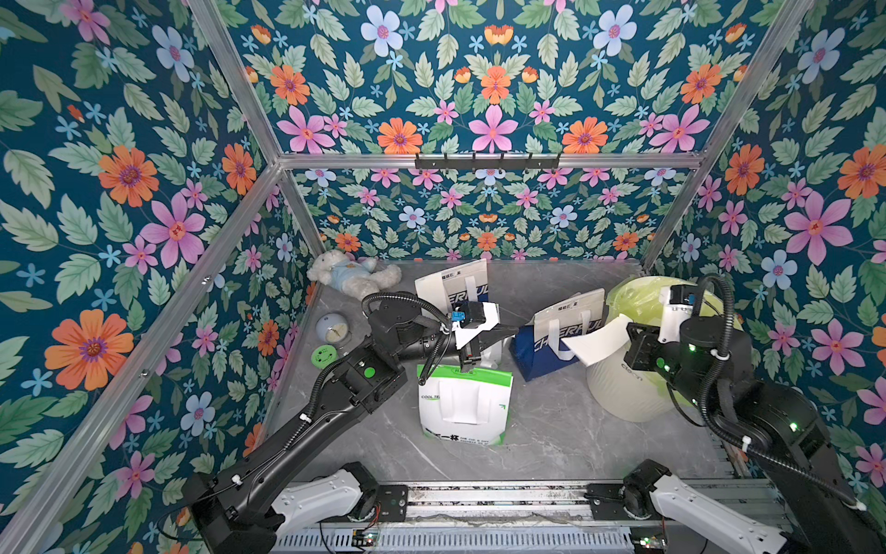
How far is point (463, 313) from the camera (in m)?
0.455
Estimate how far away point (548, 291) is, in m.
1.141
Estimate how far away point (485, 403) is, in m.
0.707
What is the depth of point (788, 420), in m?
0.371
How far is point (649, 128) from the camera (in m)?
0.900
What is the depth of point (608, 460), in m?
0.816
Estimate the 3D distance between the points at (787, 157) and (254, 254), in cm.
127.5
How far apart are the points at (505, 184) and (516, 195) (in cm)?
5.2
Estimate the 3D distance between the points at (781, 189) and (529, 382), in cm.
72.9
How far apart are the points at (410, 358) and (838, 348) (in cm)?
79.3
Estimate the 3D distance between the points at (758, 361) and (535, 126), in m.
0.802
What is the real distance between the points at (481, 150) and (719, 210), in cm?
67.3
